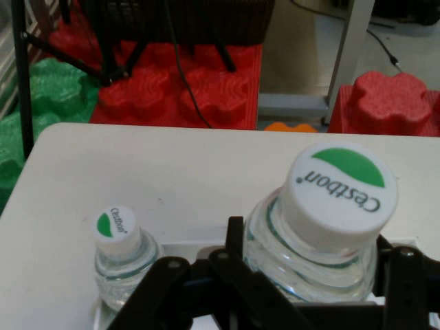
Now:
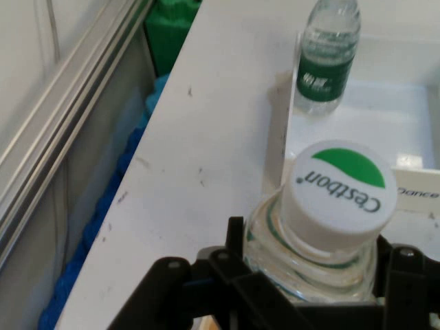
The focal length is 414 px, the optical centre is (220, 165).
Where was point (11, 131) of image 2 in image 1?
out of view
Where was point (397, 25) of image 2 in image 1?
[249, 188]
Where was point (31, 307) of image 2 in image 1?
out of view
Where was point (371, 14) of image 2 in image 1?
[221, 174]
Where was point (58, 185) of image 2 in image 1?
out of view
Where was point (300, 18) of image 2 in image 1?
[140, 188]
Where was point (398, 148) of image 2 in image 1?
out of view
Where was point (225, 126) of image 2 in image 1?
out of view
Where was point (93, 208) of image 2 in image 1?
out of view
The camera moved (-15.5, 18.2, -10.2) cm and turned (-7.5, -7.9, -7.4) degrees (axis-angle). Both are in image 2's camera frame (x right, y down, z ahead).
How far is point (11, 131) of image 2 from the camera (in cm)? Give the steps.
Match in image 1: out of view, so can't triangulate
Estimated depth ≈ 58.9 cm
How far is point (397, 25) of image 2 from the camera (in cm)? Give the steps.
Match in image 1: (249, 188)
Lens distortion: small
Corrected for the turn = (249, 188) rotated by (7.5, 7.9, 7.4) degrees = (307, 141)
Shift in y = 141 − 25 = 116 px
Pixels from centre = 141 − 165 = -24 px
Depth = (focal length × move down − pixels from centre × move ahead) ÷ shift = (414 × 18.2 − (-24) × (-10.2)) ÷ 116 = (7534.8 − 244.8) ÷ 116 = 7290 ÷ 116 = 62.8 cm
